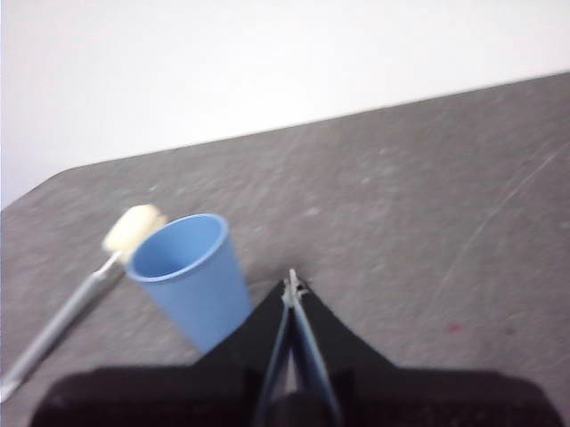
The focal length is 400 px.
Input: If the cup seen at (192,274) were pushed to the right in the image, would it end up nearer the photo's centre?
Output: yes
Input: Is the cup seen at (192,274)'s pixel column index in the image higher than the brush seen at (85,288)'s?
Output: yes
